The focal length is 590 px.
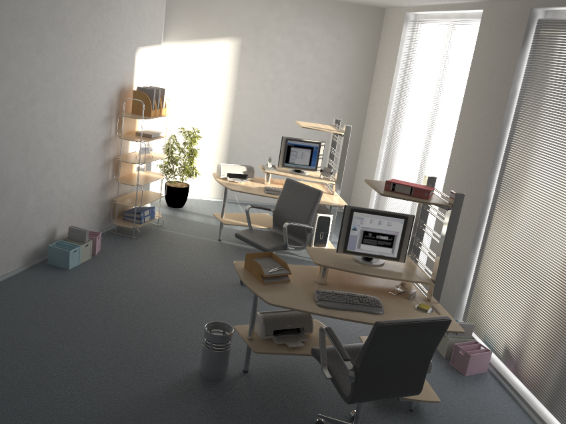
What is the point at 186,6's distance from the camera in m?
7.79

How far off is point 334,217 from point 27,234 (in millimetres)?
3389

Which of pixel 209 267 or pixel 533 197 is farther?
pixel 209 267

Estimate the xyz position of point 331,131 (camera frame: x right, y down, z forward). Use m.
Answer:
(0.55, -0.92, 6.75)

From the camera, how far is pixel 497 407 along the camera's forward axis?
4498 mm

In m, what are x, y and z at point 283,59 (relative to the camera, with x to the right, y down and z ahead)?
(0.00, -2.13, 8.22)

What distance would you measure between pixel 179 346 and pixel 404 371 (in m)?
1.93

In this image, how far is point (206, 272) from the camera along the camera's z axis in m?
6.10

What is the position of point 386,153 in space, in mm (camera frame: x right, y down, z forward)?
(1383, -791, 7951)

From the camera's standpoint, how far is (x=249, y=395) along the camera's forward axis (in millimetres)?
4167

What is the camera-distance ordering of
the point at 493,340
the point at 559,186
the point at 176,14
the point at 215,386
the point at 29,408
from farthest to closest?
1. the point at 176,14
2. the point at 493,340
3. the point at 559,186
4. the point at 215,386
5. the point at 29,408

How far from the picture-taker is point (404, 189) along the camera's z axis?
422 cm

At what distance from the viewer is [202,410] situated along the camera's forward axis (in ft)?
12.9

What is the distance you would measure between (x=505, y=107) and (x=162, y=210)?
453cm

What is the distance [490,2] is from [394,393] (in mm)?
3836

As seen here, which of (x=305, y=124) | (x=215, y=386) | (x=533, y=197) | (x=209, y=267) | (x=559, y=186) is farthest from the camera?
(x=305, y=124)

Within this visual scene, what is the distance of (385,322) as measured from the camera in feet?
10.5

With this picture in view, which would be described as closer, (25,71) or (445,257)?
(445,257)

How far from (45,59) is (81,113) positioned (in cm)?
79

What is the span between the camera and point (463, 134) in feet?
19.1

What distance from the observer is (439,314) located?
4156 mm

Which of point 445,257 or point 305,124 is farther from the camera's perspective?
point 305,124

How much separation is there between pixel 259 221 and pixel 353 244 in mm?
2756
